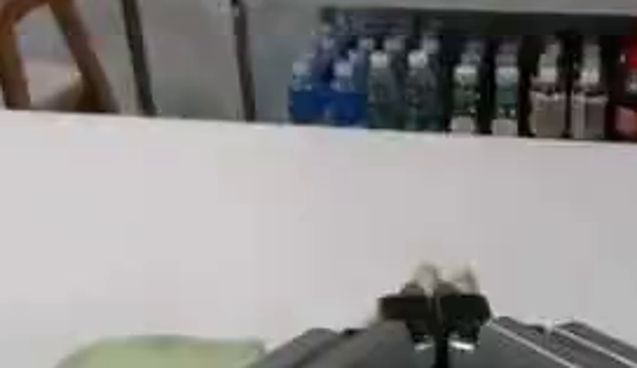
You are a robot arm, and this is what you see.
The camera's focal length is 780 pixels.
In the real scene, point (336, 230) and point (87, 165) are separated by 0.22 m, point to point.
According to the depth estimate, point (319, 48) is 1.48 m from the camera.
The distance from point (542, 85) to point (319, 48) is 0.44 m.
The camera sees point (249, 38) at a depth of 1.31 m.
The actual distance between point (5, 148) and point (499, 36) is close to 1.07 m.
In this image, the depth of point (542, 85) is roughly 1.28 m.
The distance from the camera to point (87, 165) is 0.60 m.
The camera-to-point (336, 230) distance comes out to 0.49 m.
